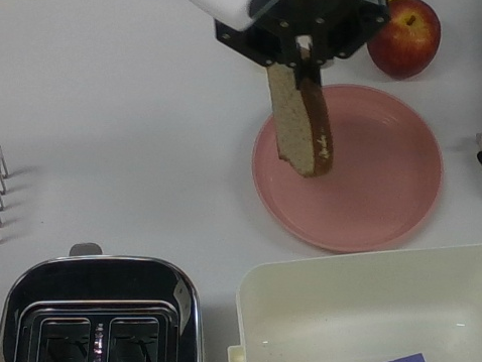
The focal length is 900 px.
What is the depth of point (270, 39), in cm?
69.3
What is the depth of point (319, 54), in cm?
68.8
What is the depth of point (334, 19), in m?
0.649
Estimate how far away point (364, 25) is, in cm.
65.7
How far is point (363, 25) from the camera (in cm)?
65.7
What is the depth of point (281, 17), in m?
0.604
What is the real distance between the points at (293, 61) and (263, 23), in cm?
5.3
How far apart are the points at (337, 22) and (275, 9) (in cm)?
6.9
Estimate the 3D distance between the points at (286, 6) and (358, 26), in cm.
9.0
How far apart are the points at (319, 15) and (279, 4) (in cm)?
3.0
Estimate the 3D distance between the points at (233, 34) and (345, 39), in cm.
8.6
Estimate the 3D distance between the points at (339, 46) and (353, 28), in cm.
2.0
